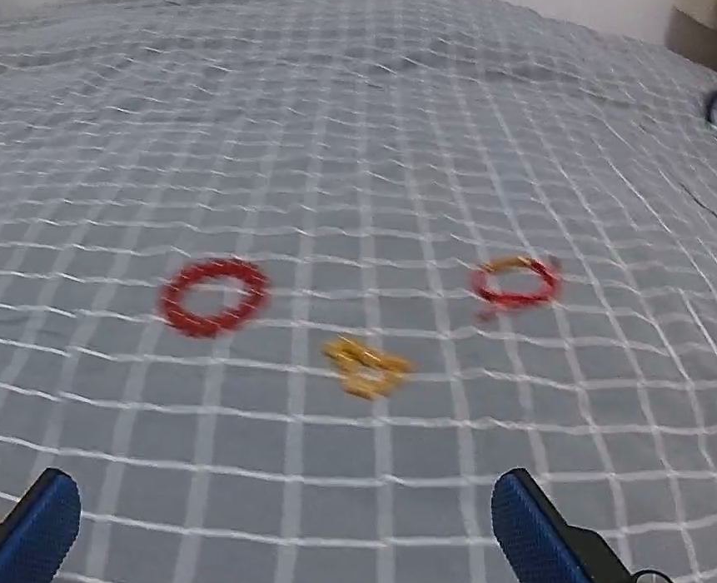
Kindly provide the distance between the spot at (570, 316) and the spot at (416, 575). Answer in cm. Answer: 23.3 centimetres
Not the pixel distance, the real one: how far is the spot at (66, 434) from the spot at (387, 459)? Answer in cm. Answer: 18.9 centimetres
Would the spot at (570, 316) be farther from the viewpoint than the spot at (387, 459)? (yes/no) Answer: yes
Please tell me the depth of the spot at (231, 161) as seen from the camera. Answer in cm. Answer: 51.8 centimetres
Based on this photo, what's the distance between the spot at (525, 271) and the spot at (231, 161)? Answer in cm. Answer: 31.5 centimetres
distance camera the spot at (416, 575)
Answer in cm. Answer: 22.4 centimetres
